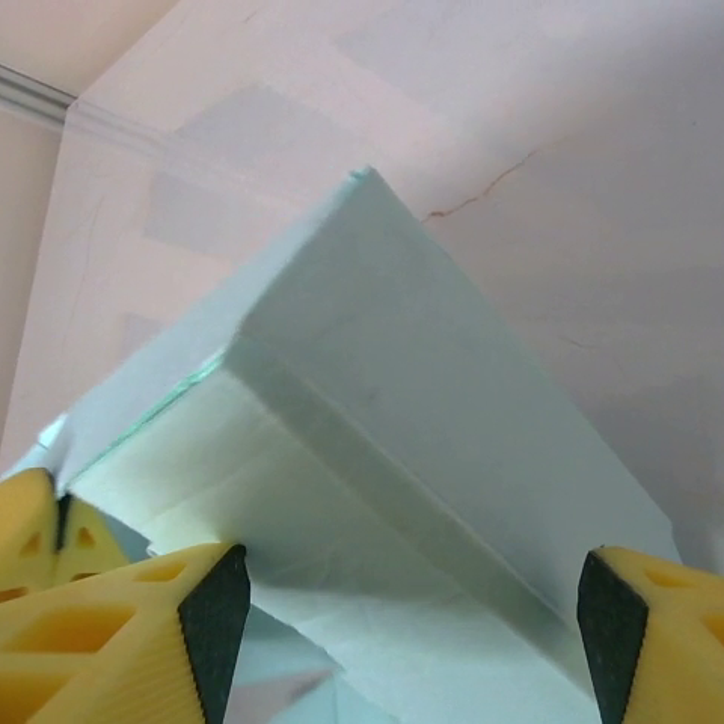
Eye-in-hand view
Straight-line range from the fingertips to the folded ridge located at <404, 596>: 4 millimetres.
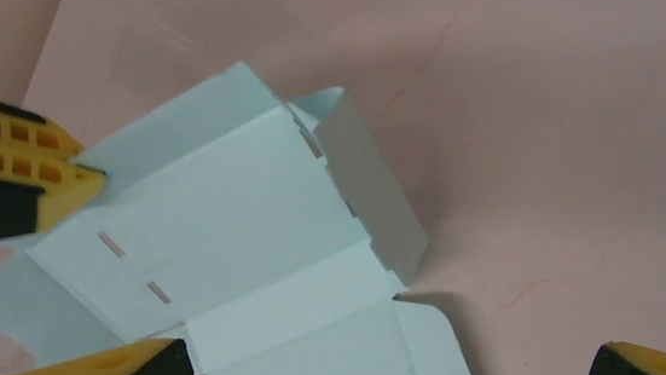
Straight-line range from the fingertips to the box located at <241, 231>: 219 millimetres.
